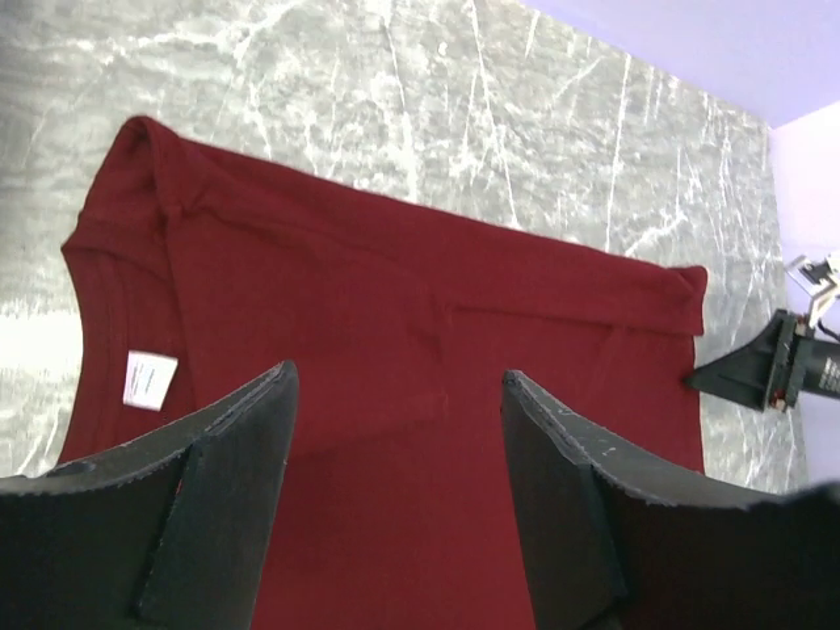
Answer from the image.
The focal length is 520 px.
(1) Does the t-shirt at (x=229, y=263) need moving right or left to be centred horizontally in the frame?
Solution: Right.
(2) As seen in the frame, should the small white label be carried up or down to reach the t-shirt at (x=229, y=263)?
Solution: Up.
(3) Looking at the picture, is the small white label to the right or to the left of the fingertips?
Solution: Left.
